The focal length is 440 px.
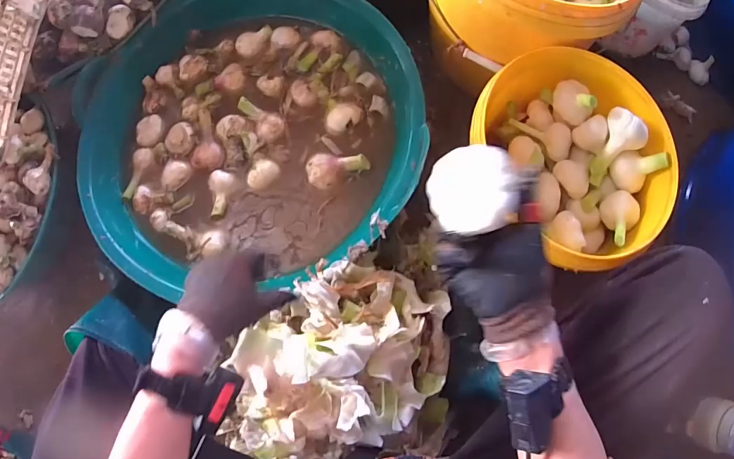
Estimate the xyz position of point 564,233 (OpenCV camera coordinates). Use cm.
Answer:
(24.3, -0.1, 49.4)

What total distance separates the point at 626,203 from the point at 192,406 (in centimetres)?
54.5

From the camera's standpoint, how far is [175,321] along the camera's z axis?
0.345 meters

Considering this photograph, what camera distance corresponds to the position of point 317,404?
47.2 centimetres

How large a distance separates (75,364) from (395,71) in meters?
0.603

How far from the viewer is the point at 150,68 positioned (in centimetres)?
67.1

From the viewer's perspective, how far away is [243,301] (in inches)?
15.11

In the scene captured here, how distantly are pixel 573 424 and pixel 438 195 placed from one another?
22.2 centimetres

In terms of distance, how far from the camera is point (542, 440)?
297 mm

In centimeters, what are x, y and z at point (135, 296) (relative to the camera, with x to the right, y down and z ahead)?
(-37.0, 10.2, 62.0)

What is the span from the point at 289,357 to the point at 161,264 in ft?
0.893

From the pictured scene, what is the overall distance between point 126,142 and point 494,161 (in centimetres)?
63.7

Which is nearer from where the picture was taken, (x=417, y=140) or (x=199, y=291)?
(x=199, y=291)

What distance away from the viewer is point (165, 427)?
30.7 cm

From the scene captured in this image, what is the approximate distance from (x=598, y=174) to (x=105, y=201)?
74.2 cm

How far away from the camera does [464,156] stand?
296 mm

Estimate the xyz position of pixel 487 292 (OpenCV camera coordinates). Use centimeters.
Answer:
(10.0, 4.9, 34.6)

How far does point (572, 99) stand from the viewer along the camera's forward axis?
496 millimetres

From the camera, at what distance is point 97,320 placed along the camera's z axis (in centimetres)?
52.2
